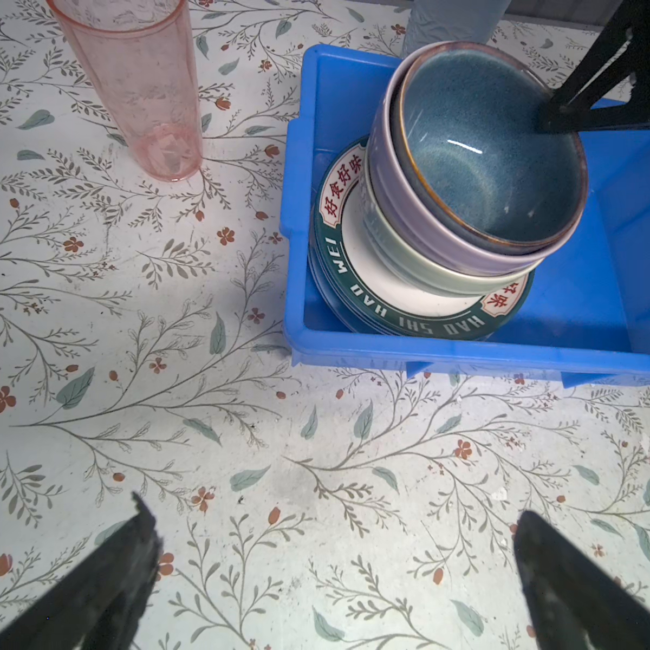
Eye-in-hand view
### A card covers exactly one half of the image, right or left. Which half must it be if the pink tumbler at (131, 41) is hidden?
left

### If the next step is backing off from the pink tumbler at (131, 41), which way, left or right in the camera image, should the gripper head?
right

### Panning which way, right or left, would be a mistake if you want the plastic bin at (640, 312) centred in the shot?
left

